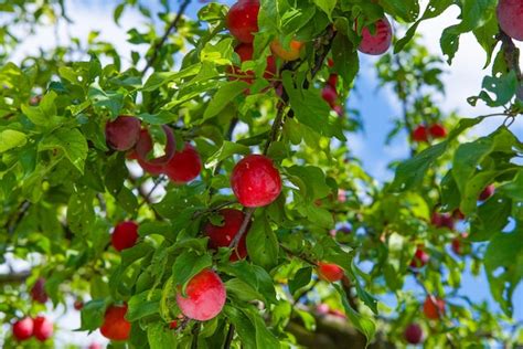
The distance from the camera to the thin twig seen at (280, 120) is 103.4 centimeters.
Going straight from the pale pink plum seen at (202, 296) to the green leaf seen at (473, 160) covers 23.9 centimeters.
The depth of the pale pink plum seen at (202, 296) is 89.6 centimeters.
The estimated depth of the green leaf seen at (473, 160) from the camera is 80.8 centimeters.
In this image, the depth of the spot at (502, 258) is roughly 78.4 centimeters.
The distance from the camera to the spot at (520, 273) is 76.4 centimeters.
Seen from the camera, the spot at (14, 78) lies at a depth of 123.6 centimeters.
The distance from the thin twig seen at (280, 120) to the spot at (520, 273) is 33.1 centimeters.
